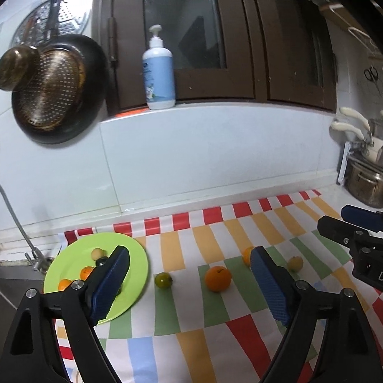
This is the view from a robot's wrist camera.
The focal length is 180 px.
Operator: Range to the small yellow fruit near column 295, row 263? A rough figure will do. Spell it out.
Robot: Twenty-five centimetres
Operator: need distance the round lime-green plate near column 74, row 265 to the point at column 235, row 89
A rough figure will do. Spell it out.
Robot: Fifty-four centimetres
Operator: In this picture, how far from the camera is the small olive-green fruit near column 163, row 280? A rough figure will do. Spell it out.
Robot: Twenty-five centimetres
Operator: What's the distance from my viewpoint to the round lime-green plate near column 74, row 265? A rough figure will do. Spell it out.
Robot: Twenty-nine centimetres
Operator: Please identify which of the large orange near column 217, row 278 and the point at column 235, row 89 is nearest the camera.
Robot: The large orange near column 217, row 278
